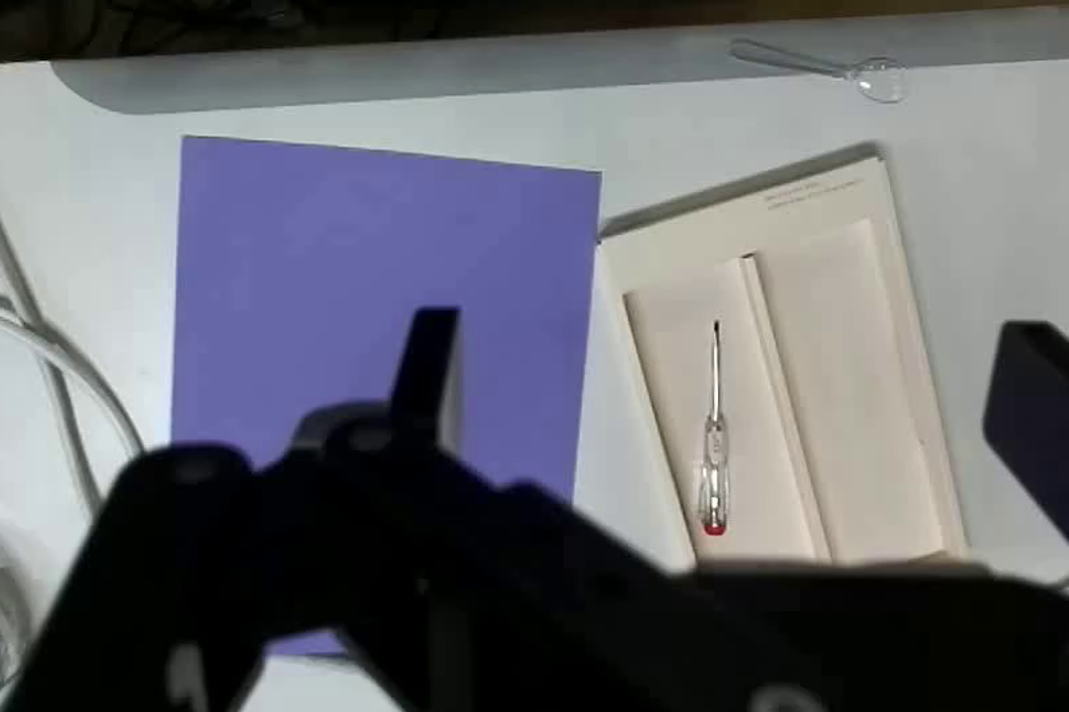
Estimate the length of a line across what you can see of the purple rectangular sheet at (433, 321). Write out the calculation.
Physical size ≈ 25.9 cm
Edges: (176, 296), (587, 336)
Size in pixels = √((587 − 176)² + (336 − 296)²) = 413 px
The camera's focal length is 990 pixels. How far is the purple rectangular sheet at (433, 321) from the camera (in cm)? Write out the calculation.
Depth = focal length × physical size / size in pixels = 990 × 25.9 / 413 = 62.1 cm
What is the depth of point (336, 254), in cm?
61.8
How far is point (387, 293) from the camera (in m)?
0.624
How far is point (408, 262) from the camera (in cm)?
62.2
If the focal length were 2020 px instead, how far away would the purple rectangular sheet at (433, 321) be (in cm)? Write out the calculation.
Depth = focal length × physical size / size in pixels = 2020 × 25.9 / 413 = 126.7 cm
